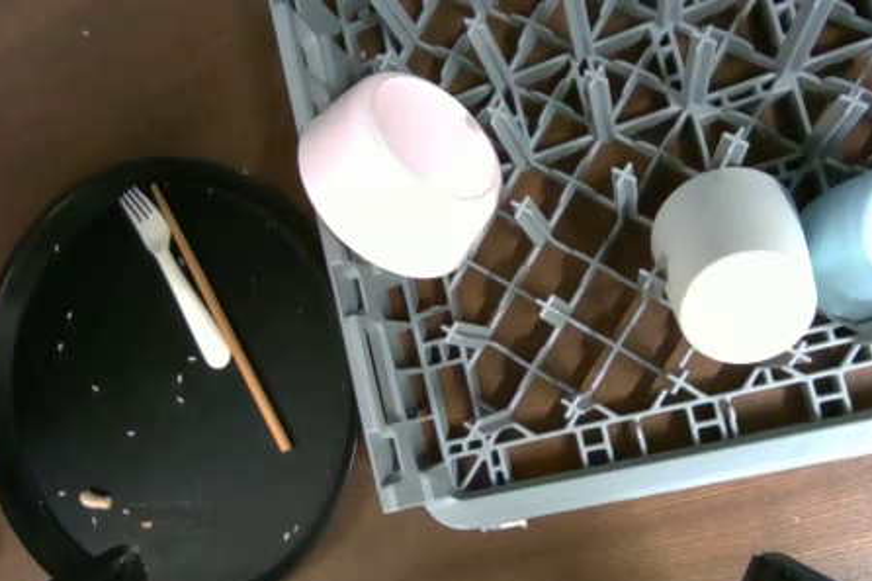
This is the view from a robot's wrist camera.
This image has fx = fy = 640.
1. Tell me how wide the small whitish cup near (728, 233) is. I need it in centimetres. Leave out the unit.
6.2
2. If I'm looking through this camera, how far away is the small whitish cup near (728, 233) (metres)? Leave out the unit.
0.283
